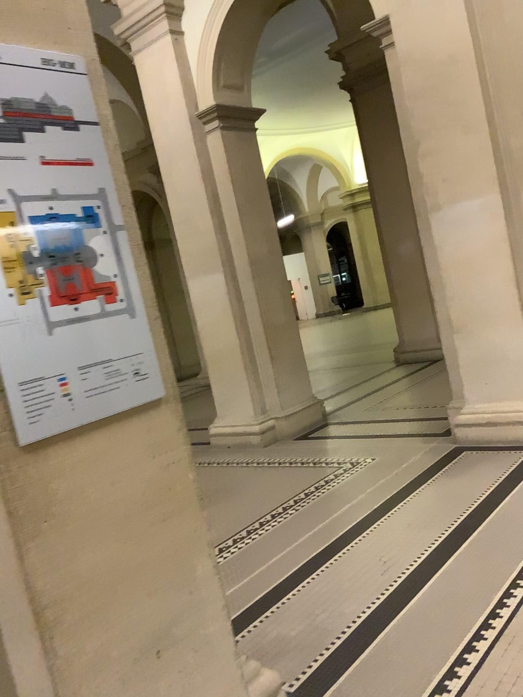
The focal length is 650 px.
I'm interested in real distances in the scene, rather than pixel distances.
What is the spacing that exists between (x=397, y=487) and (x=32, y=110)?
329cm

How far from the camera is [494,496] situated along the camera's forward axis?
363cm

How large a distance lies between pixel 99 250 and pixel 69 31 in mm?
573

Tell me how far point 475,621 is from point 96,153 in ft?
6.91

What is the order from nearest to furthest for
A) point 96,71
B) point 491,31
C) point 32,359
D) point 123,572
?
point 32,359, point 123,572, point 96,71, point 491,31

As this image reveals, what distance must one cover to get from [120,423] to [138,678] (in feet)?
2.06

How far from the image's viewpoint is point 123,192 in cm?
177

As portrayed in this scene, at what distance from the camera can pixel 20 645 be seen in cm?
145

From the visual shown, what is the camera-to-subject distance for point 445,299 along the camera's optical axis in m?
4.77

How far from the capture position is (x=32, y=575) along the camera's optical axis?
1.42m

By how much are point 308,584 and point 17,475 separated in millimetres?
2006

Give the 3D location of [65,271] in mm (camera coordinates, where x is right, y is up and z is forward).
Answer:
(-470, 185, 1564)

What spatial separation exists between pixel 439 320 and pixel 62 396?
149 inches

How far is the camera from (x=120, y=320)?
5.48 feet

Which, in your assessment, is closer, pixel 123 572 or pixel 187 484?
pixel 123 572

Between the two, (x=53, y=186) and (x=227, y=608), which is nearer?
(x=53, y=186)

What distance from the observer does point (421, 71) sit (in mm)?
4505

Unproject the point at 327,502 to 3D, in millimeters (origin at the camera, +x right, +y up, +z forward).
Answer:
(425, -997, 4190)

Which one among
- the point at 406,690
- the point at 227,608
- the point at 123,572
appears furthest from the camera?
the point at 227,608

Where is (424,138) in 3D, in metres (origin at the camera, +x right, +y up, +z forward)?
(1.16, 1.50, 4.60)

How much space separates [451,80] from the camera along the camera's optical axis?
174 inches

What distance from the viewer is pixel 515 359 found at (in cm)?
449
